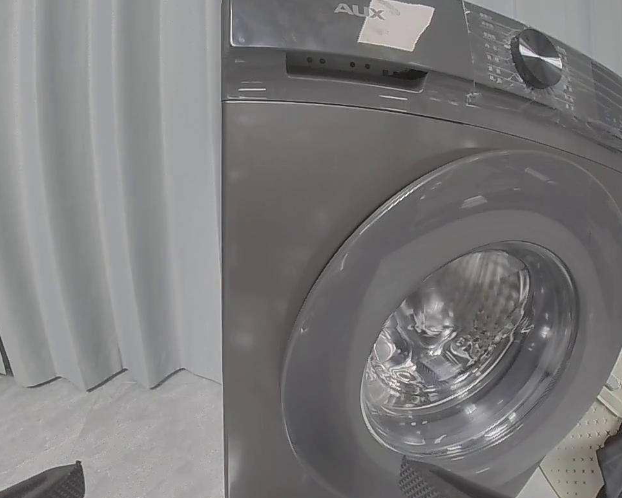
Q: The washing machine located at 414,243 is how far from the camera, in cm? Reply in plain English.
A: The distance from the camera to the washing machine located at 414,243 comes out to 29.7 cm.
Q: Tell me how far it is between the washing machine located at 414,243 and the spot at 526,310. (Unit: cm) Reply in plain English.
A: A string stretched from the washing machine located at 414,243 to the spot at 526,310 would measure 27.6 cm.
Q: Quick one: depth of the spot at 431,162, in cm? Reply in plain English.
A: The z-distance from the camera to the spot at 431,162 is 30.7 cm.
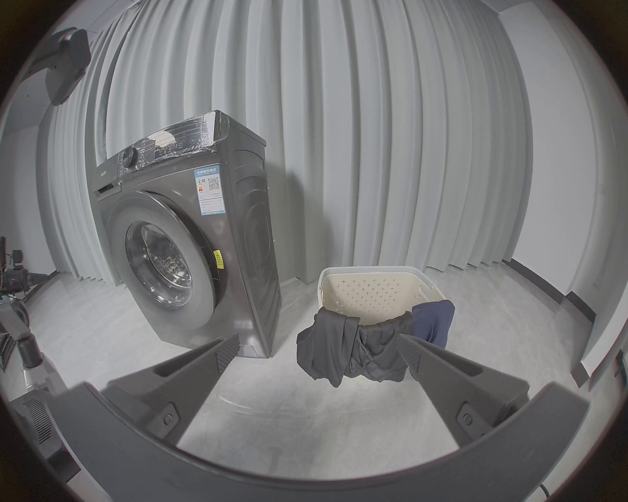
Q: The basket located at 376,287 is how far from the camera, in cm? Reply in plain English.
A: The distance from the camera to the basket located at 376,287 comes out to 63.8 cm.
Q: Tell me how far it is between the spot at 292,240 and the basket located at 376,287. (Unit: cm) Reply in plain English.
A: A string stretched from the spot at 292,240 to the basket located at 376,287 would measure 59.2 cm.
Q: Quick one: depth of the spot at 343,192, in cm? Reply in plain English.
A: The z-distance from the camera to the spot at 343,192 is 88.2 cm.
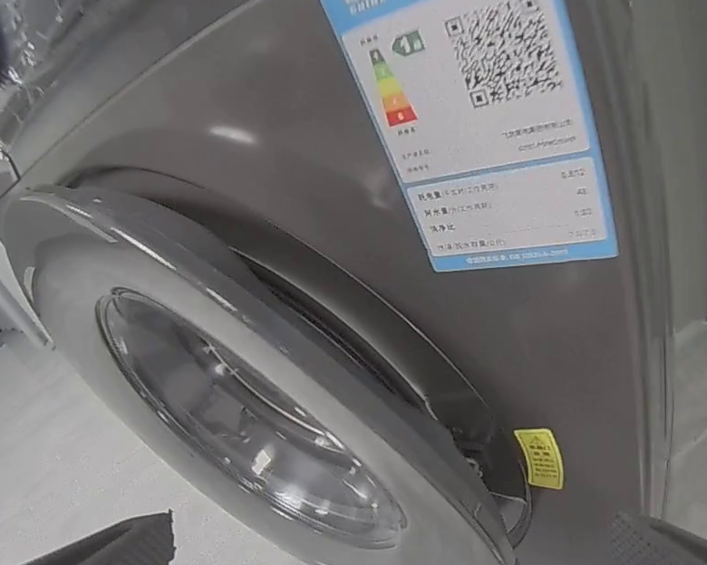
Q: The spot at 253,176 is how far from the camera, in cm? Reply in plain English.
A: The distance from the camera to the spot at 253,176 comes out to 19.1 cm.
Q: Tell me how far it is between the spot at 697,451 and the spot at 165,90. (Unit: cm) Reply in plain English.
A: A string stretched from the spot at 697,451 to the spot at 165,90 would measure 80.5 cm.
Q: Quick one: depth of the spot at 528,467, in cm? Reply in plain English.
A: The z-distance from the camera to the spot at 528,467 is 22.9 cm.
